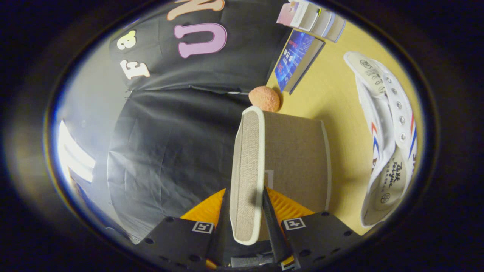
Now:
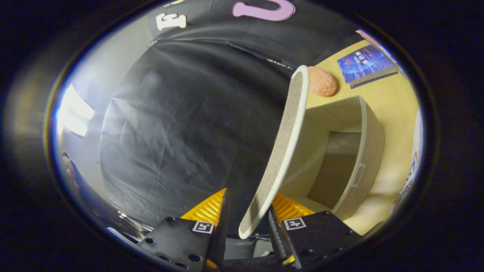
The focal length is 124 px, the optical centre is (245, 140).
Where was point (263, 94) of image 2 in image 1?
[229, 129]
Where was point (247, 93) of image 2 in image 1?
[216, 131]
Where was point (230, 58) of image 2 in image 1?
[195, 104]
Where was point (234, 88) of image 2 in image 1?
[204, 130]
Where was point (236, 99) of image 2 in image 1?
[207, 139]
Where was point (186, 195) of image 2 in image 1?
hidden
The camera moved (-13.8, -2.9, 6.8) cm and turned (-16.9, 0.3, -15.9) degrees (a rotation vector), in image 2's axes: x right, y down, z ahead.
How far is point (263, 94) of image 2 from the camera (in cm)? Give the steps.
In image 1: (229, 129)
Lens distortion: too large to triangulate
Depth ≈ 61.1 cm
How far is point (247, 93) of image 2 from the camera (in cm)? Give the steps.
In image 1: (216, 131)
Lens distortion: too large to triangulate
Depth ≈ 59.8 cm
